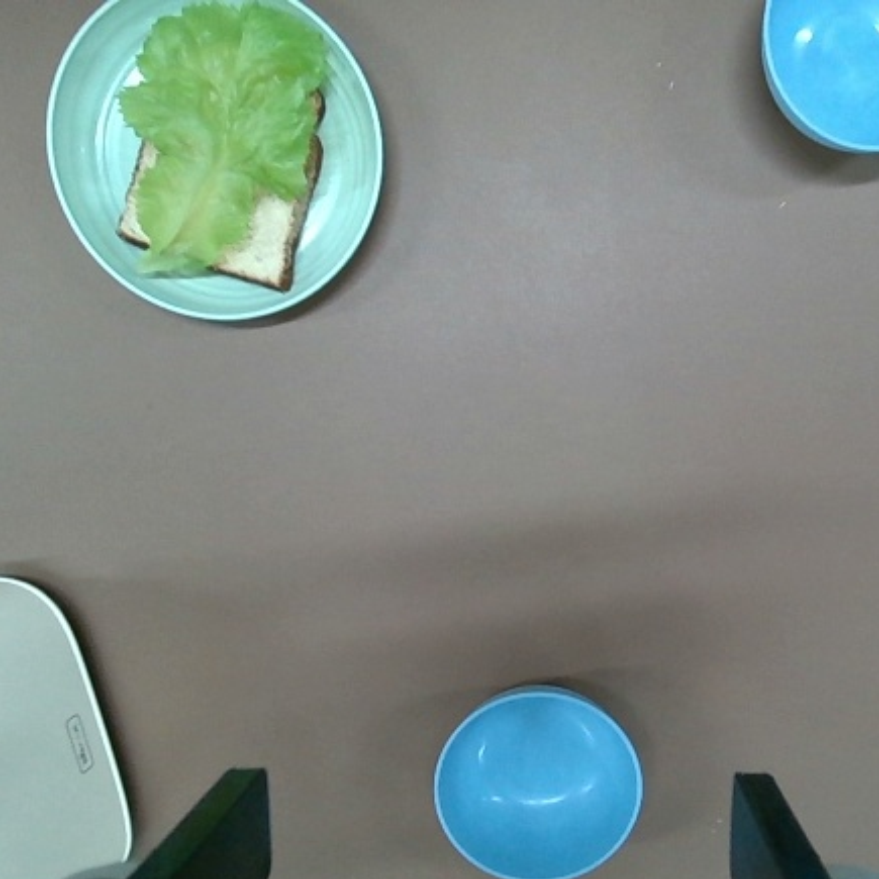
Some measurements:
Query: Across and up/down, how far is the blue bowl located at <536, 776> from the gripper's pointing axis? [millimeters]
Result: left: 2 mm, down: 168 mm
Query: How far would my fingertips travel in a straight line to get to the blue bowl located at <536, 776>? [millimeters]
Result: approximately 403 mm
